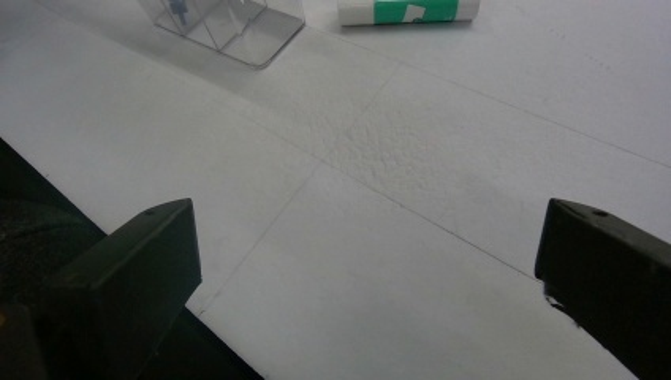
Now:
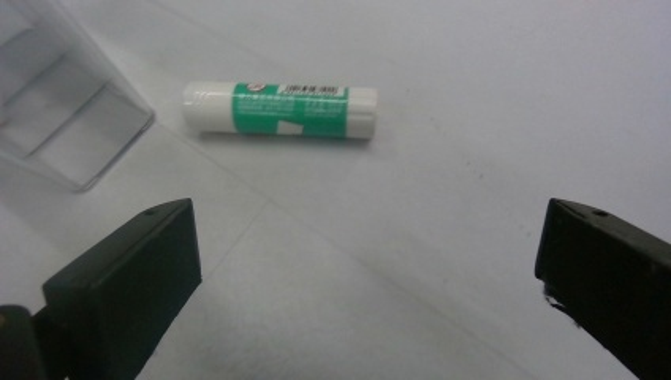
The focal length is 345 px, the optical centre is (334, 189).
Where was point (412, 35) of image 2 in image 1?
out of view
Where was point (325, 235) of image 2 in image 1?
[445, 81]
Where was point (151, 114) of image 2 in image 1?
[303, 20]
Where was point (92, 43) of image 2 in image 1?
out of view
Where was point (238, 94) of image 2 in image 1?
out of view
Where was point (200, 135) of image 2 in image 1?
[341, 29]
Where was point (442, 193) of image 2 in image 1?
[531, 53]
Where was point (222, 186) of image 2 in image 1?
[363, 58]
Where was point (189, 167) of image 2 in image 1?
[337, 49]
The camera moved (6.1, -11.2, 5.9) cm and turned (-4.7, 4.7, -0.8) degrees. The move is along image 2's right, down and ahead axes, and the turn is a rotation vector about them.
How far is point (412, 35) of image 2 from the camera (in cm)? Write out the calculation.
Match in image 1: out of view, so can't triangulate
Depth by eye ≈ 21.3 cm
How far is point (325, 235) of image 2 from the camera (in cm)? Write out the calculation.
Match in image 1: (445, 81)
Lens distortion: small
With the camera's turn undone = (445, 81) rotated by (4.7, -4.7, 0.8) degrees = (419, 53)
Parallax in y = 53 − 235 = -182 px
Pixels from centre = 53 − 189 = -136 px
Depth = (focal length × move down − pixels from centre × move ahead) / parallax = (345 × (-11.2) − (-136) × 5.9) / (-182) = (-3864 − (-802.4)) / (-182) = -3061.6 / (-182) = 16.8 cm
